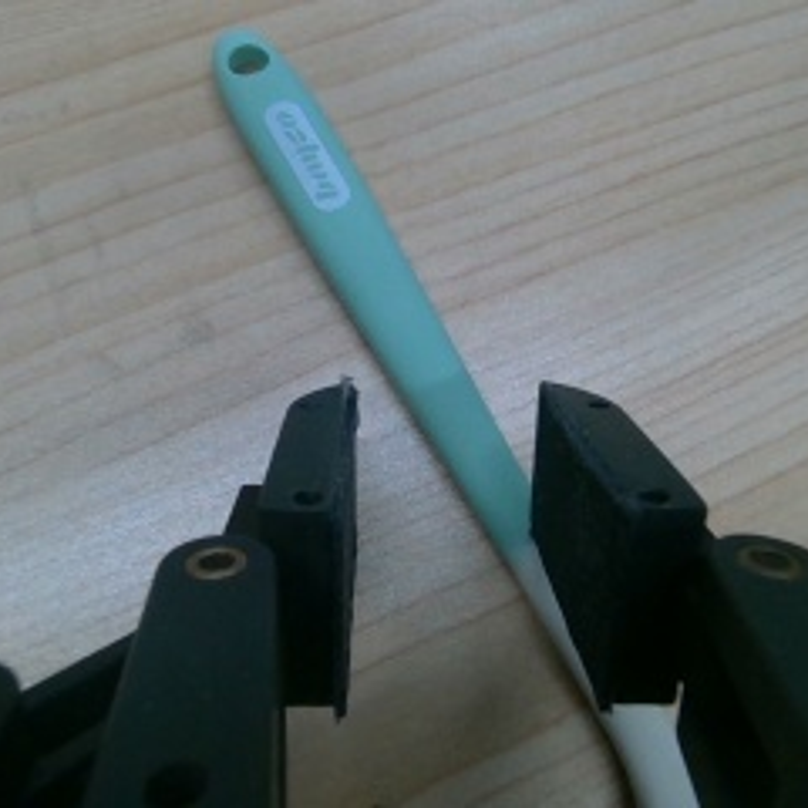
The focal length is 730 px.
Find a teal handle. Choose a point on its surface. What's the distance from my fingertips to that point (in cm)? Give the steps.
Where the fingertips would meet: pixel (433, 453), depth ~ 11.4 cm
Teal handle: pixel (287, 136), depth ~ 13.0 cm
Ahead = object depth - fingertip depth = 13.0 - 11.4 = 1.6 cm
Right of the fingertips ~ -2.4 cm
Down from the fingertips ~ -5.5 cm
Straight-line distance = sqrt(ahead**2 + right**2 + down**2) = sqrt(1.6**2 + (-2.4)**2 + (-5.5)**2) = 6.2 cm
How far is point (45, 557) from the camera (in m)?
0.115
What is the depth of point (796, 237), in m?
0.137
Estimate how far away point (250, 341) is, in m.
0.127
